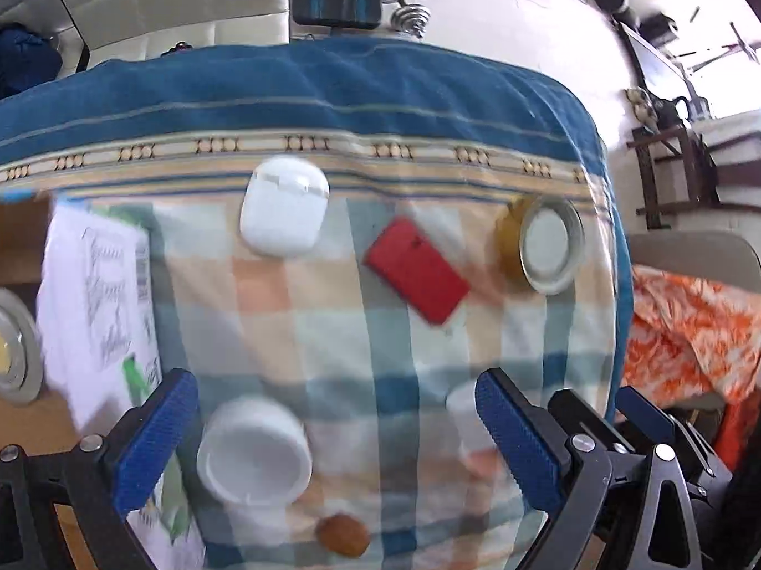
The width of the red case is 0.037 metres.
